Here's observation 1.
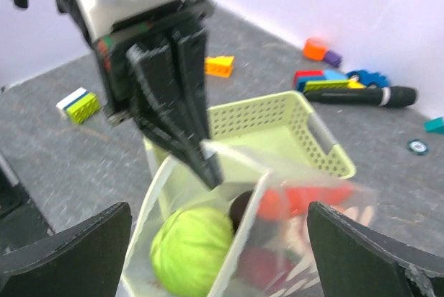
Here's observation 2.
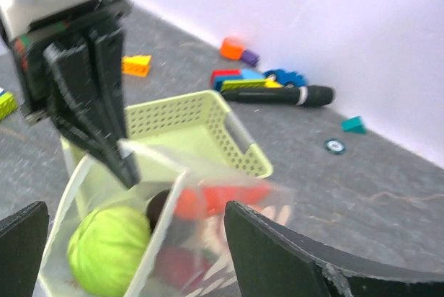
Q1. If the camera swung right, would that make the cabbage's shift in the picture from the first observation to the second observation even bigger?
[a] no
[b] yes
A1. [b]

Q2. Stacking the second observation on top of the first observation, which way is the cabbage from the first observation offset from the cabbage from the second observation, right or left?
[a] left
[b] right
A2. [b]

